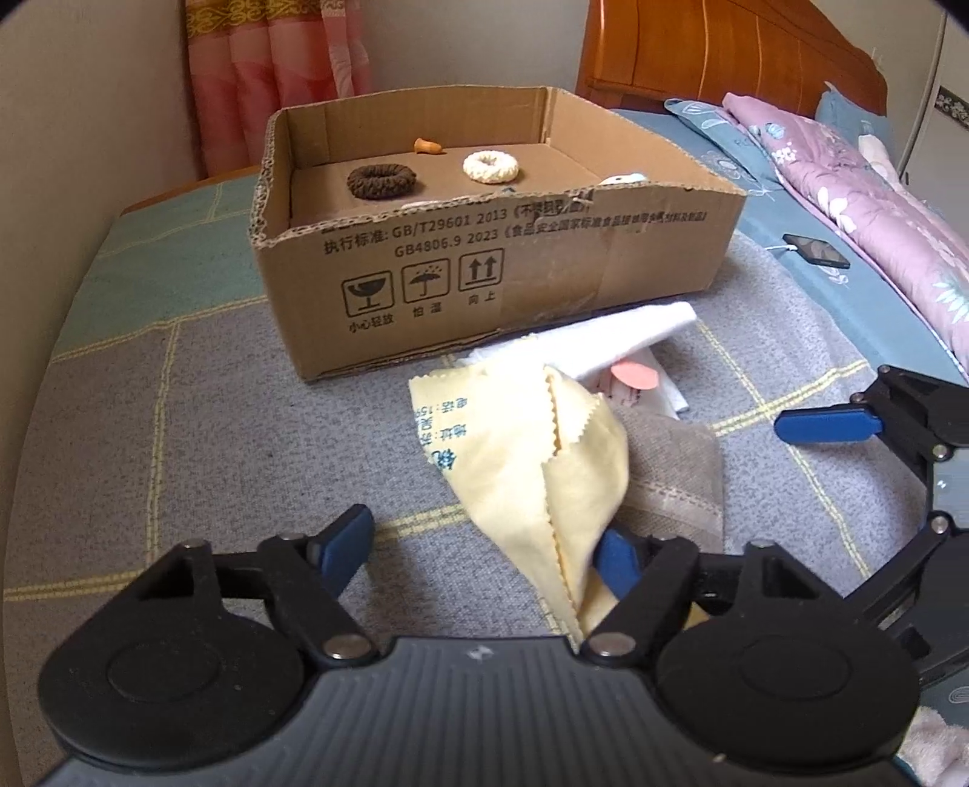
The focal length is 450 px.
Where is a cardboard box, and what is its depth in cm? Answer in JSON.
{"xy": [364, 283], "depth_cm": 16.7}
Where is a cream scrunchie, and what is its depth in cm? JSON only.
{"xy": [486, 165], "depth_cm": 29.8}
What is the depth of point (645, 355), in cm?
21.7
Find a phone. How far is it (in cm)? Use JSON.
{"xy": [819, 252], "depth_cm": 58.3}
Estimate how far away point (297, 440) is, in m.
0.180
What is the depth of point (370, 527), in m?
0.139
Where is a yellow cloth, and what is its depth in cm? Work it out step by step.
Location: (533, 454)
Endpoints: (476, 524), (620, 424)
Span in the image = sqrt((620 - 476)^2 + (524 - 424)^2) = 175 px
True span ≈ 5.4 cm
Distance = focal length * true span / span in the image = 450 * 5.4 / 175 = 13.9 cm
